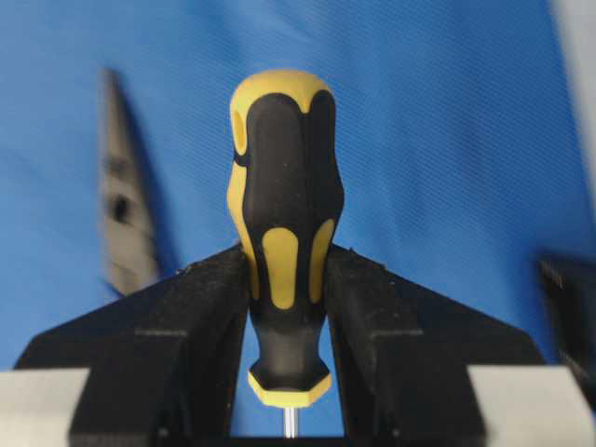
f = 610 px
- the spot at (x=47, y=175) distance to camera: 0.21 meters.
- measured distance the spot at (x=47, y=175) to the spot at (x=275, y=161): 0.13 meters.
- estimated depth of the spot at (x=275, y=161): 0.11 meters.
- the spot at (x=353, y=335) → the spot at (x=371, y=183) length: 0.10 meters.
- the spot at (x=353, y=335) depth: 0.11 meters.
- range to the spot at (x=307, y=148): 0.11 meters.
